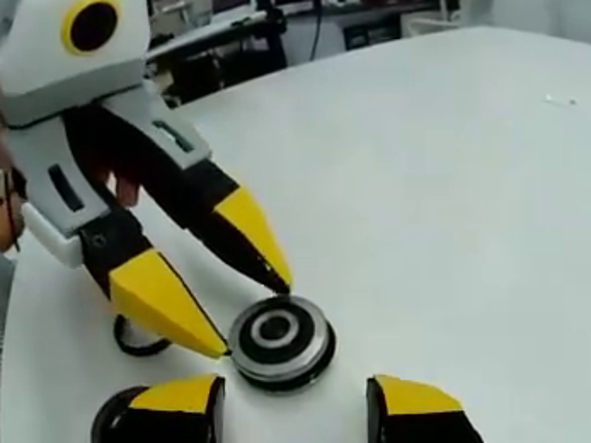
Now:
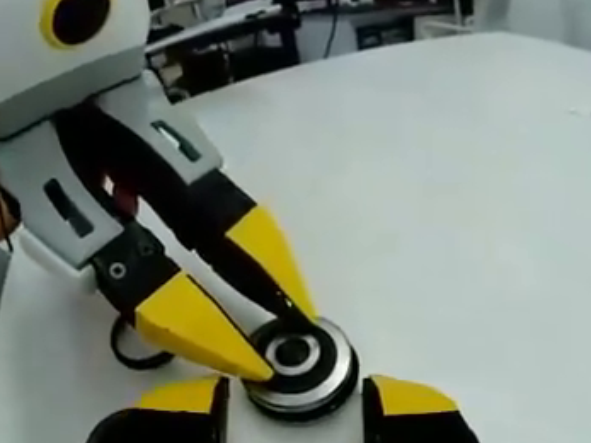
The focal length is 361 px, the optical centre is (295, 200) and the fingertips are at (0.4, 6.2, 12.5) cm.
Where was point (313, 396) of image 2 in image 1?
[292, 365]
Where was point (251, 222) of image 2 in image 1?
[235, 200]
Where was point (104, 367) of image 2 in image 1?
[108, 354]
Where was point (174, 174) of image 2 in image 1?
[171, 162]
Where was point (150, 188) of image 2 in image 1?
[150, 176]
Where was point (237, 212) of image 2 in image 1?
[224, 191]
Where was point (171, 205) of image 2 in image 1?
[167, 190]
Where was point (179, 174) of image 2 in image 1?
[175, 162]
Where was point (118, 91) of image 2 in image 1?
[122, 95]
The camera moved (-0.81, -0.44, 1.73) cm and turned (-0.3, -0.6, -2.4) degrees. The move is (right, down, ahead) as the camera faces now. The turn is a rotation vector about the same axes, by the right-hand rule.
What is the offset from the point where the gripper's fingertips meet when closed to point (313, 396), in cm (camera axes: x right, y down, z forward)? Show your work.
Match in image 1: (292, 365)
Lens distortion: too large to triangulate
Depth ≈ 10.8 cm
Right of the camera ≈ 0.6 cm
Down from the camera ≈ 6.5 cm
Offset = (right, down, depth) - fingertips = (0.6, 6.5, 10.8) - (0.4, 6.2, 12.5) = (0.2, 0.3, -1.7) cm
Between the fingers? yes
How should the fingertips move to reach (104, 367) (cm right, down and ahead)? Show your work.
Match in image 1: (108, 354)
Lens distortion: too large to triangulate
Depth ≈ 14.3 cm
Right of the camera ≈ -9.2 cm
Down from the camera ≈ 8.0 cm
Offset = (right, down, depth) - fingertips = (-9.2, 8.0, 14.3) - (0.4, 6.2, 12.5) = (-9.6, 1.8, 1.8) cm
Between the fingers? no
